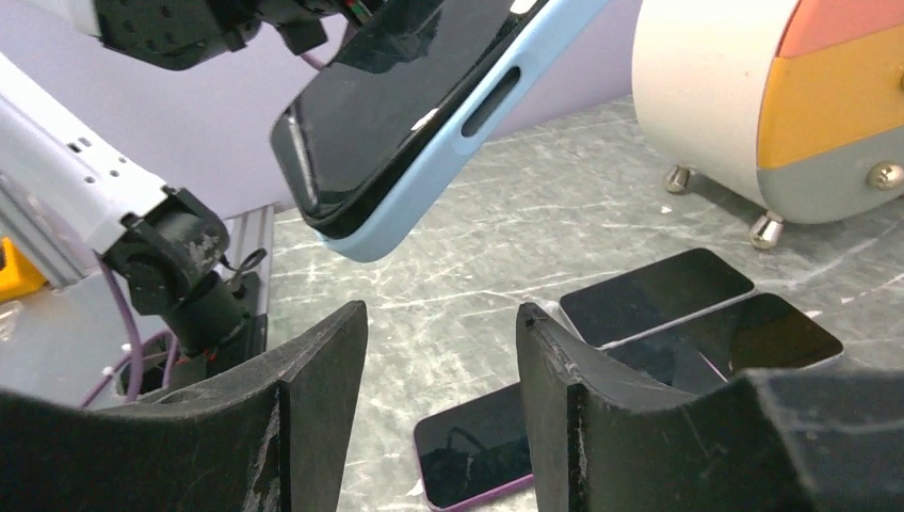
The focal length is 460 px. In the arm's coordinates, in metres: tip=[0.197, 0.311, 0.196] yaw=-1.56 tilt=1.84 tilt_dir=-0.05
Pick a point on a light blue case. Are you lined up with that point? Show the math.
Light blue case: at (437, 164)
Where the gripper would land, going straight down: (442, 312)
Gap right in the image ≈ 0.013 m
Gap up in the image ≈ -0.014 m (as if seen from straight overhead; perspective puts the point's pixel above the landing spot)
Image right, in the arm's axes = (cos(yaw), sin(yaw)) = (cos(-1.56), sin(-1.56)) = (0.011, -1.000)
Image up, in the arm's axes = (-sin(yaw), cos(yaw)) = (1.000, 0.011)
Move = gap right × image right + gap up × image up = 0.013 × (0.011, -1.000) + (-0.014) × (1.000, 0.011) = (-0.014, -0.013) m
Goal = tip + move = (0.197, 0.311) + (-0.014, -0.013) = (0.183, 0.298) m
Length of the move = √((-0.014)² + (-0.013)²) = 0.019 m
Lined up (within 0.02 m)? 0.019 < 0.02, so yes
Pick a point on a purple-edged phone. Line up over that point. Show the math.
Purple-edged phone: at (472, 448)
Where the gripper would land, going straight down: (442, 312)
Gap right in the image ≈ -0.024 m (as if seen from straight overhead; perspective puts the point's pixel right of the landing spot)
Gap up in the image ≈ 0.070 m (as if seen from straight overhead; perspective puts the point's pixel below the landing spot)
Image right, in the arm's axes = (cos(yaw), sin(yaw)) = (cos(-1.56), sin(-1.56)) = (0.011, -1.000)
Image up, in the arm's axes = (-sin(yaw), cos(yaw)) = (1.000, 0.011)
Move = gap right × image right + gap up × image up = -0.024 × (0.011, -1.000) + 0.070 × (1.000, 0.011) = (0.070, 0.025) m
Goal = tip + move = (0.197, 0.311) + (0.070, 0.025) = (0.267, 0.336) m
Length of the move = √(0.070² + 0.025²) = 0.074 m
Lined up already (within 0.02 m)? 0.074 ≥ 0.02, so no
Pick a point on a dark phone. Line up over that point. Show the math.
Dark phone: at (673, 288)
Where the gripper would land, going straight down: (442, 312)
Gap right in the image ≈ 0.149 m
Gap up in the image ≈ 0.191 m
Image right, in the arm's axes = (cos(yaw), sin(yaw)) = (cos(-1.56), sin(-1.56)) = (0.011, -1.000)
Image up, in the arm's axes = (-sin(yaw), cos(yaw)) = (1.000, 0.011)
Move = gap right × image right + gap up × image up = 0.149 × (0.011, -1.000) + 0.191 × (1.000, 0.011) = (0.193, -0.147) m
Goal = tip + move = (0.197, 0.311) + (0.193, -0.147) = (0.390, 0.164) m
Length of the move = √(0.193² + (-0.147)²) = 0.243 m
Lined up already (within 0.02 m)? 0.243 ≥ 0.02, so no
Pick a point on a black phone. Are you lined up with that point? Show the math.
Black phone: at (758, 333)
Where the gripper would land, going straight down: (442, 312)
Gap right in the image ≈ 0.187 m
Gap up in the image ≈ 0.130 m (as if seen from straight overhead; perspective puts the point's pixel below the landing spot)
Image right, in the arm's axes = (cos(yaw), sin(yaw)) = (cos(-1.56), sin(-1.56)) = (0.011, -1.000)
Image up, in the arm's axes = (-sin(yaw), cos(yaw)) = (1.000, 0.011)
Move = gap right × image right + gap up × image up = 0.187 × (0.011, -1.000) + 0.130 × (1.000, 0.011) = (0.132, -0.186) m
Goal = tip + move = (0.197, 0.311) + (0.132, -0.186) = (0.329, 0.125) m
Length of the move = √(0.132² + (-0.186)²) = 0.228 m
Lined up (within 0.02 m)? 0.228 ≥ 0.02, so no
